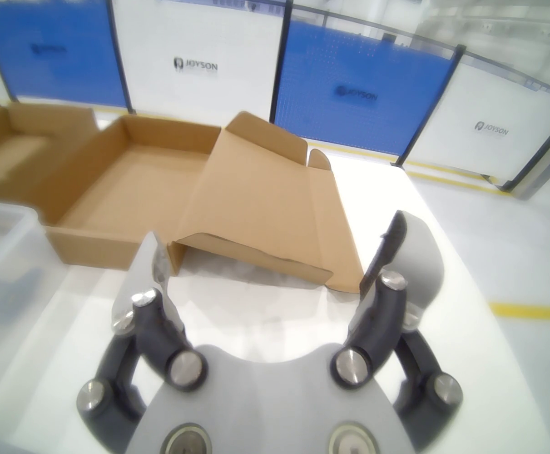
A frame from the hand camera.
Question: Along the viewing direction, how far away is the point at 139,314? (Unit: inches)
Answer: 3 inches

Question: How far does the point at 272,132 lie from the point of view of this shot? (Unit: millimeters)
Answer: 464 millimeters

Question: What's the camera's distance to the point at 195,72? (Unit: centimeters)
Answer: 195 centimeters

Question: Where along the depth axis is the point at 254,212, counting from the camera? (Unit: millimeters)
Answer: 325 millimeters

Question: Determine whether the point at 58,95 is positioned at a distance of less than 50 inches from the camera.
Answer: no

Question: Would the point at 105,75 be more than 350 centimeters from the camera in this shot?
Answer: no

